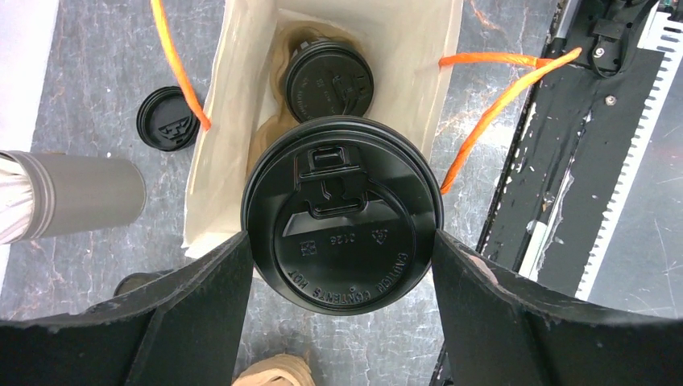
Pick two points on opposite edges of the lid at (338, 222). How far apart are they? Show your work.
Real size ~ 8.4 cm
Opposite edges: (310, 309), (372, 121)
Size in pixels = sqrt((372 - 310)**2 + (309 - 121)**2) = 198 px
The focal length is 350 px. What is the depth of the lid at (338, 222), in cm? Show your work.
Depth = focal length * real size / size in pixels = 350 * 8.4 / 198 = 14.8 cm
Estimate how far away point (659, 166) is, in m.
0.383
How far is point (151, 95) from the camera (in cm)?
48.8
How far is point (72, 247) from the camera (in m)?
0.554
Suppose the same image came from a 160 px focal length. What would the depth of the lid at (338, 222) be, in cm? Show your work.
Depth = focal length * real size / size in pixels = 160 * 8.4 / 198 = 6.8 cm
